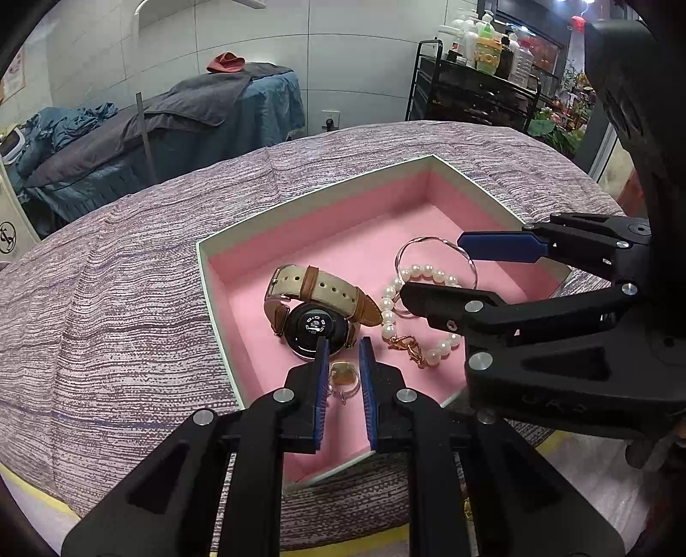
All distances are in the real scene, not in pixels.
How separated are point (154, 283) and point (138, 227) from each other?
98mm

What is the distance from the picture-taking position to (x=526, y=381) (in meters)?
0.049

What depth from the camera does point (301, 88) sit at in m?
1.011

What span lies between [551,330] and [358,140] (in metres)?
0.318

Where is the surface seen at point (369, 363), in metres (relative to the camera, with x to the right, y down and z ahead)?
(0.010, 0.034, 0.099)

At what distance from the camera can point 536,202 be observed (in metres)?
0.232

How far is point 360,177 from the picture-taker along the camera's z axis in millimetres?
179

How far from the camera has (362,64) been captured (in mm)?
896

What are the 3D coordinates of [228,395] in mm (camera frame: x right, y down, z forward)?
(-69, 72, 137)

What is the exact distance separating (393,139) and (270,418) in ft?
1.126

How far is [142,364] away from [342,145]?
0.314 metres

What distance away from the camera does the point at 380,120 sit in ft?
3.652

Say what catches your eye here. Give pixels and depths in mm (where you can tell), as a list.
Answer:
- box (206, 274): 138 mm
- small gold charm (342, 373): 145 mm
- watch (315, 328): 153 mm
- thin ring (346, 393)

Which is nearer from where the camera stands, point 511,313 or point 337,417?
point 511,313

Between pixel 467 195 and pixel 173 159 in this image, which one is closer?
pixel 467 195

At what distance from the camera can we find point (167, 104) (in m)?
0.478

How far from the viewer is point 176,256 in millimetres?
202
